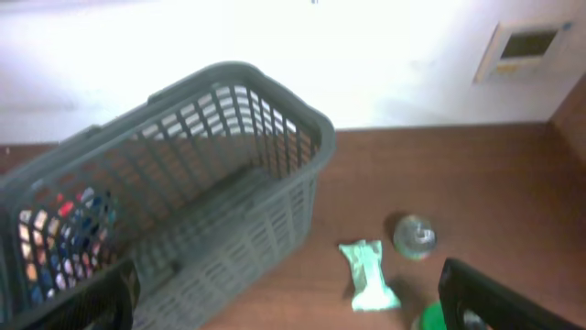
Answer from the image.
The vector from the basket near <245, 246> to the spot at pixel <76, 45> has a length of 0.589 metres.
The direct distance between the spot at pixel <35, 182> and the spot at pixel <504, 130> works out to 0.947 metres.
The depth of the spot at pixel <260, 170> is 0.691 metres.
